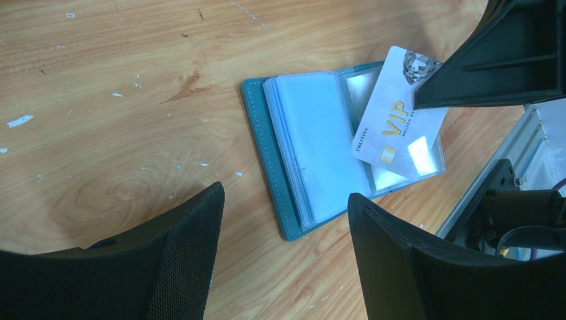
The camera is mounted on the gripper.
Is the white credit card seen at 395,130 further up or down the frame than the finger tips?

Up.

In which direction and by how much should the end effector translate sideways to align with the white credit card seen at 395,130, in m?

Right by 0.08 meters.

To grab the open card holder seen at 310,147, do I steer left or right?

Right.

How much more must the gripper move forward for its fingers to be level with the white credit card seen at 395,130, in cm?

7 centimeters.

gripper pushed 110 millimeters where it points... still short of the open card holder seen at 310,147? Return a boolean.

False

